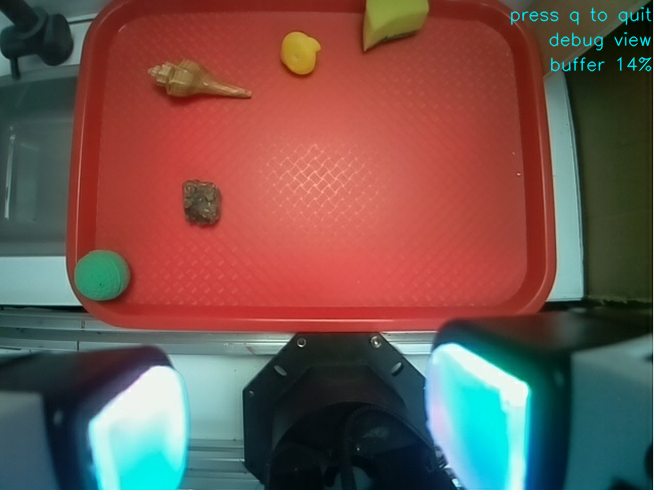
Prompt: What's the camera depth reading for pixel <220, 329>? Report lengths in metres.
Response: 0.264 m

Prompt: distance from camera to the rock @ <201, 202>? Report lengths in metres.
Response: 0.258 m

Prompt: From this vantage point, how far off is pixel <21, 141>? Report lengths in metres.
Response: 0.286 m

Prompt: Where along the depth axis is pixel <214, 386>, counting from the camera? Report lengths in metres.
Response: 0.277 m

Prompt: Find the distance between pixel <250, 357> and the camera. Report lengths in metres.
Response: 0.278 m

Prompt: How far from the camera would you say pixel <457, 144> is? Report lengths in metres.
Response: 0.290 m

